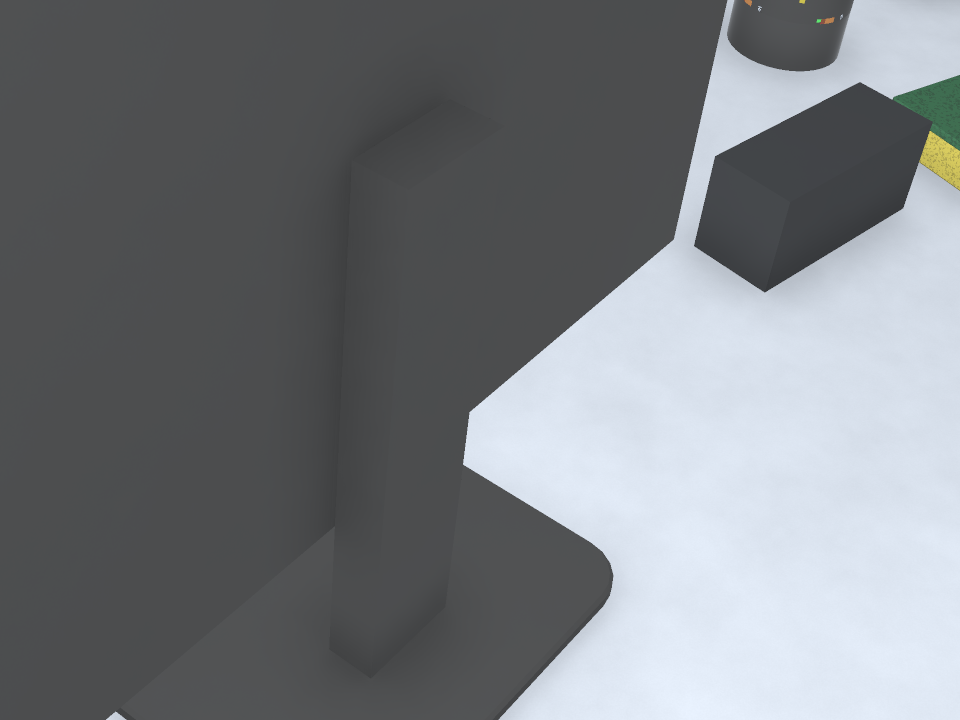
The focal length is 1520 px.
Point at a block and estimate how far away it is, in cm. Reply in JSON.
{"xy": [810, 184], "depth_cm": 91.4}
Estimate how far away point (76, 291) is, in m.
0.434
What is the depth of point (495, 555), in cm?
74.8
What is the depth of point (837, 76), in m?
1.153
